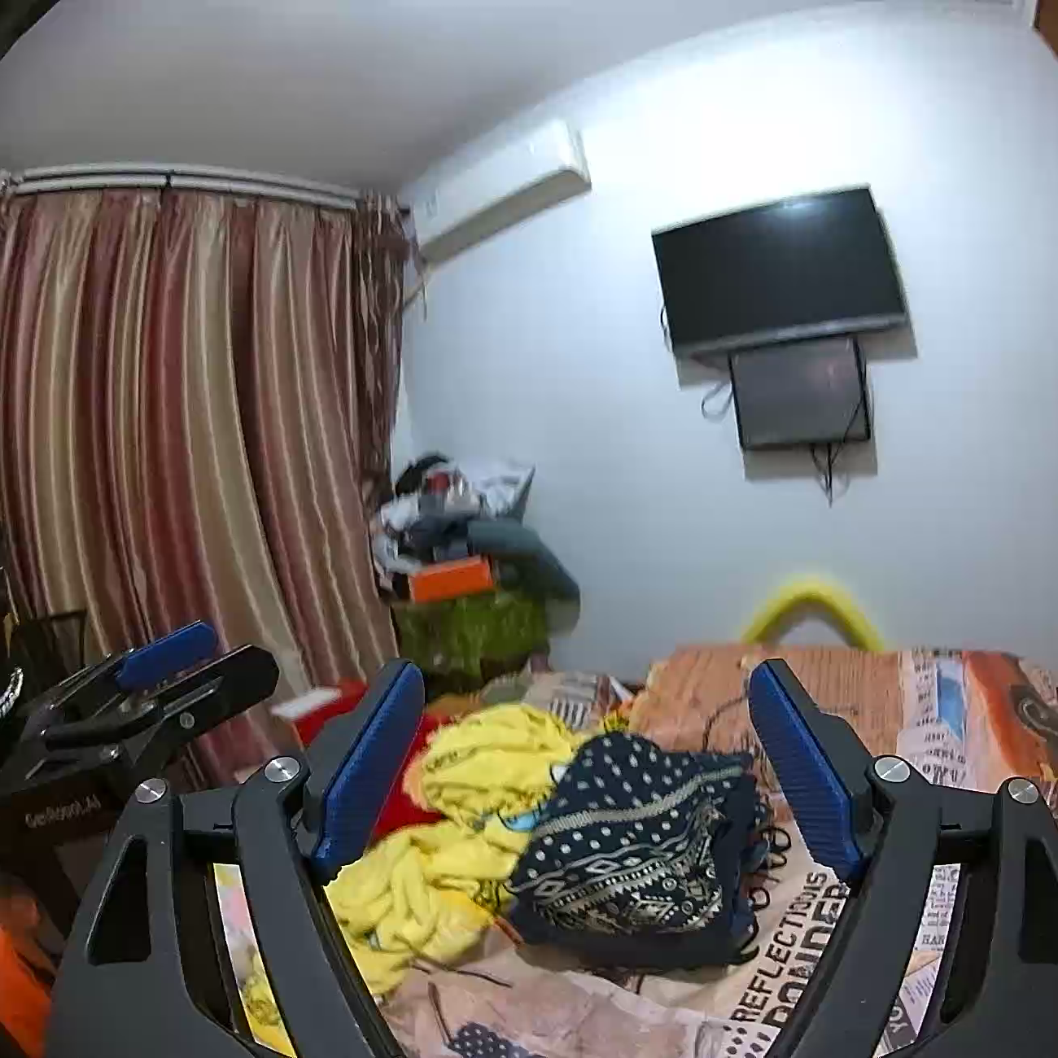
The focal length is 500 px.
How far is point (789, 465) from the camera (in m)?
1.417
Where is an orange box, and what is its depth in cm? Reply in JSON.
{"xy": [449, 579], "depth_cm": 158.2}
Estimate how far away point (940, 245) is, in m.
0.995
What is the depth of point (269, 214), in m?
1.436
